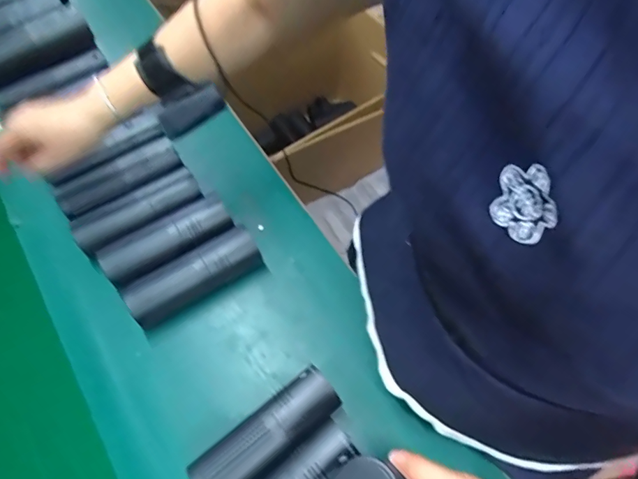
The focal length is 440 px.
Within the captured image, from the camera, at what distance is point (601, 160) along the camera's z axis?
170mm

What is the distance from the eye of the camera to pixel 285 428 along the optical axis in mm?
449

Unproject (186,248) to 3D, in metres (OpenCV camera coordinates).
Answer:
(-0.165, 0.012, 0.544)

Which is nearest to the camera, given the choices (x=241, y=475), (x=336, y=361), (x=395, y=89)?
(x=395, y=89)

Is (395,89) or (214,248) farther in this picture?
(214,248)

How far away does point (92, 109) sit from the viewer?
0.475 meters

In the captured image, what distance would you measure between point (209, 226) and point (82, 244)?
0.509 feet

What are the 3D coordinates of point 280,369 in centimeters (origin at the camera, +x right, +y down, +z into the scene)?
(-4.6, 15.6, 52.7)

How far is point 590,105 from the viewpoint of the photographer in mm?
171

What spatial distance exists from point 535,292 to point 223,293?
16.15 inches

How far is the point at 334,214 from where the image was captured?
1265 millimetres

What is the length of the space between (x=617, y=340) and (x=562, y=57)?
0.378 feet

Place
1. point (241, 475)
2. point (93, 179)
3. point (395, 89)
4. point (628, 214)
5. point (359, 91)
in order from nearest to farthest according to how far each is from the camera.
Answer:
point (628, 214) → point (395, 89) → point (241, 475) → point (93, 179) → point (359, 91)

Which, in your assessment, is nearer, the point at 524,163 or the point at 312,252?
the point at 524,163

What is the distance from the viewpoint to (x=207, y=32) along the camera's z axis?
43.1 cm

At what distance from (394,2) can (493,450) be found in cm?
38.8

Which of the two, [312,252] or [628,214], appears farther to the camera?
[312,252]

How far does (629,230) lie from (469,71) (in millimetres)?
100

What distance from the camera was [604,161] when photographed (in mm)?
169

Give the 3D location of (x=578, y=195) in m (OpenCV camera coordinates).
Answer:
(0.104, -0.018, 0.176)

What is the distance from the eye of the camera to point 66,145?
49.8 centimetres

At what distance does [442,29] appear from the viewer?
0.723ft

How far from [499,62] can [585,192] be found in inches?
2.69
